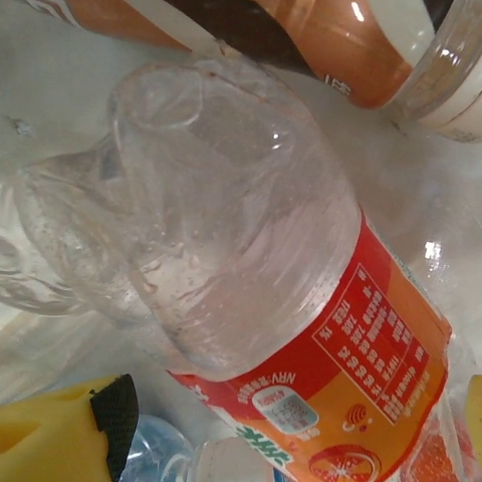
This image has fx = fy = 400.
Question: Gripper-to-orange label at <364, 377> alignment offset, please. I need it in centimetres. Digits only. Positive means right and up.
Answer: +1.1, +1.9

Question: What lateral offset do the fingertips have to make up to be aligned with the brown bottle at <358, 41> in centimetres? Digits only. Use signs: + is right.
Answer: +1.1

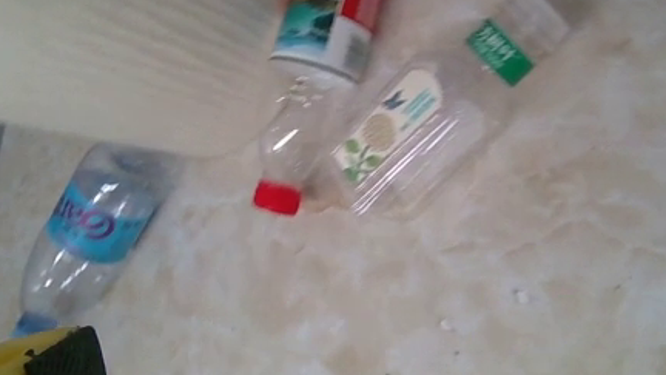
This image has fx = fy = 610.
Question: What lateral offset do the fingertips have to make up to be aligned with the red-labelled bottle at <322, 20> in centimetres? Digits only. Count right as positive.
Answer: -4.1

